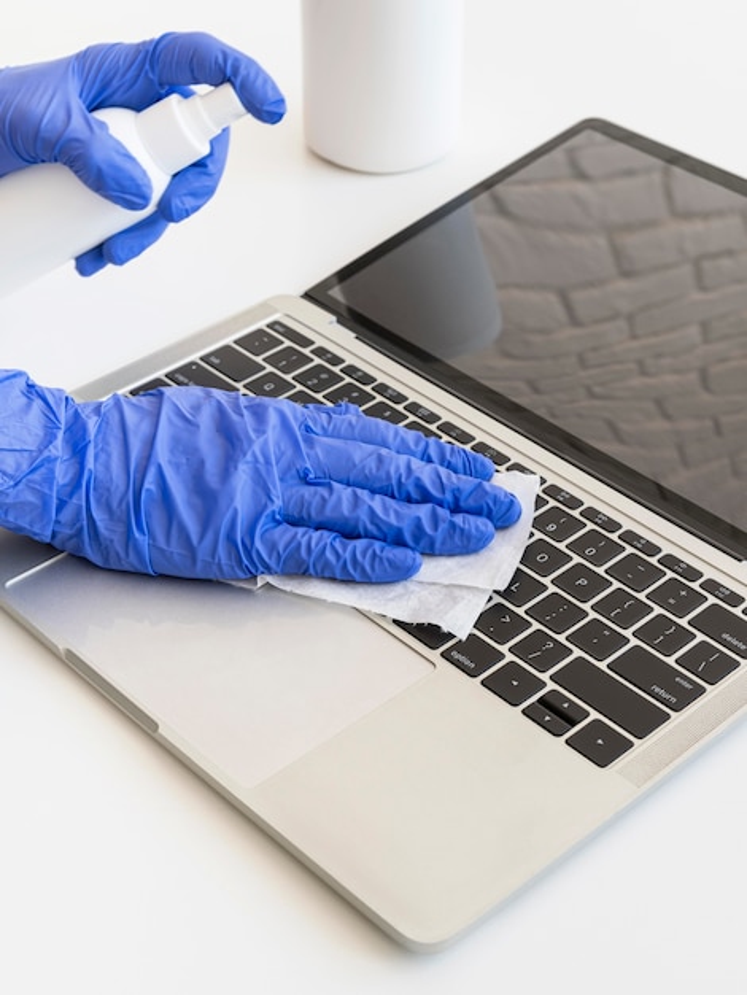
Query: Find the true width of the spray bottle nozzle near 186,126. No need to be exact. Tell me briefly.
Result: I'd estimate 1 inch.
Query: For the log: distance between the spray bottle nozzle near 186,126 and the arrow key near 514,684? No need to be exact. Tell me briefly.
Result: 9 inches
